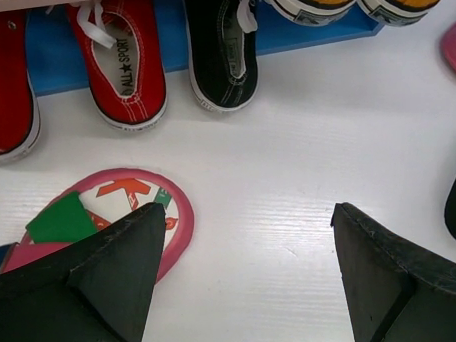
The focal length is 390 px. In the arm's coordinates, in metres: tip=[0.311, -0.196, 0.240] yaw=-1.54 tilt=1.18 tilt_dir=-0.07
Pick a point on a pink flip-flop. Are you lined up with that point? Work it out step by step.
Pink flip-flop: pixel (106, 212)
Where the gripper would land, going straight down: (200, 252)
Error right in the image ≈ -0.080 m
Error up in the image ≈ 0.028 m
Image right, in the arm's axes = (cos(yaw), sin(yaw)) = (cos(-1.54), sin(-1.54)) = (0.031, -1.000)
Image up, in the arm's axes = (-sin(yaw), cos(yaw)) = (1.000, 0.031)
Move = error right × image right + error up × image up = -0.080 × (0.031, -1.000) + 0.028 × (1.000, 0.031) = (0.026, 0.081) m
Target = tip + move = (0.311, -0.196) + (0.026, 0.081) = (0.337, -0.115) m
Distance to move = √(0.026² + 0.081²) = 0.085 m
Lined up (within 0.02 m)? 0.085 ≥ 0.02, so no
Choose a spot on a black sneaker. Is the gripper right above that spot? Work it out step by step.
Black sneaker: pixel (223, 46)
Where the gripper would land, going straight down: (200, 252)
Error right in the image ≈ 0.007 m
Error up in the image ≈ 0.167 m
Image right, in the arm's axes = (cos(yaw), sin(yaw)) = (cos(-1.54), sin(-1.54)) = (0.031, -1.000)
Image up, in the arm's axes = (-sin(yaw), cos(yaw)) = (1.000, 0.031)
Move = error right × image right + error up × image up = 0.007 × (0.031, -1.000) + 0.167 × (1.000, 0.031) = (0.167, -0.002) m
Target = tip + move = (0.311, -0.196) + (0.167, -0.002) = (0.478, -0.198) m
Distance to move = √(0.167² + (-0.002)²) = 0.167 m
Lined up (within 0.02 m)? 0.167 ≥ 0.02, so no
